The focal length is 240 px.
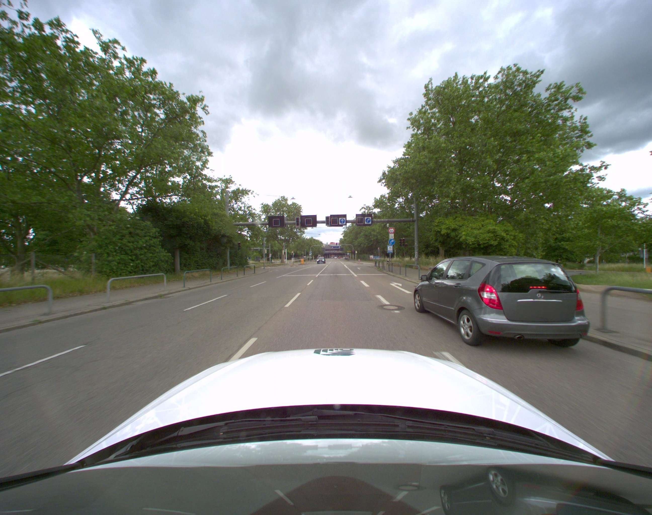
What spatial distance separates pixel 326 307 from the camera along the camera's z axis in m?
7.30

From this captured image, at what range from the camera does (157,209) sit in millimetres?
17275

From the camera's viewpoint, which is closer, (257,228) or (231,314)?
(231,314)

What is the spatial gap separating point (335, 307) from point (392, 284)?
6957 mm

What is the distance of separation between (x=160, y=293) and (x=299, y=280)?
775cm

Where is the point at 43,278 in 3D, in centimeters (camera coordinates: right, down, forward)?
(-1267, 99, 1078)

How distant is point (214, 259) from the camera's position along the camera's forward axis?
2442cm

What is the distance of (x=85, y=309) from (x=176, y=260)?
11.9 m

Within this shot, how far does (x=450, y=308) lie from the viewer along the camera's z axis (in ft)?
16.0

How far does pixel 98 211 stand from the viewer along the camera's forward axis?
47.1 ft

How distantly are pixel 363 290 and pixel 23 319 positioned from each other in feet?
35.1

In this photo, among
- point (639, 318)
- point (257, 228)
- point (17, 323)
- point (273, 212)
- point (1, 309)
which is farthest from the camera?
point (273, 212)

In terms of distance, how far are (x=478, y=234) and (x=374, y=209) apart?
882 inches

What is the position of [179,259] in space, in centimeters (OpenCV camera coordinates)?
(-1200, 30, 1933)

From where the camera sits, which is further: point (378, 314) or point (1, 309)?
point (1, 309)

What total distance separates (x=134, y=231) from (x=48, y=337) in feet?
39.3

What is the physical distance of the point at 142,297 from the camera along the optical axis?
10170 millimetres

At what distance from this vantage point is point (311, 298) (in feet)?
29.7

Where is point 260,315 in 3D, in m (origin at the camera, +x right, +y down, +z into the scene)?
(-1.84, 1.56, 6.42)

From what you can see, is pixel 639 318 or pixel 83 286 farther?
pixel 83 286

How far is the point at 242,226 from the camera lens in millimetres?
30307

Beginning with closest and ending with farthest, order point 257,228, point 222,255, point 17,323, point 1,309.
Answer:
1. point 17,323
2. point 1,309
3. point 222,255
4. point 257,228

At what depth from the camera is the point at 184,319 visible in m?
6.37
